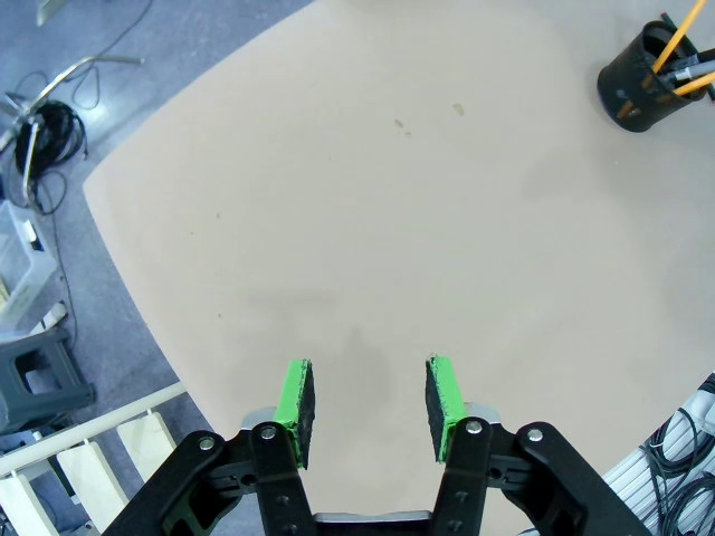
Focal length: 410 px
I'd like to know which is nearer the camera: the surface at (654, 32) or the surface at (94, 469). It looks like the surface at (654, 32) is nearer.
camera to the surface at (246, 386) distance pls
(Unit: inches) Estimated at 14.5 inches.
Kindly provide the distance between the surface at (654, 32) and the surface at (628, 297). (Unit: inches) Approximately 10.2 inches.
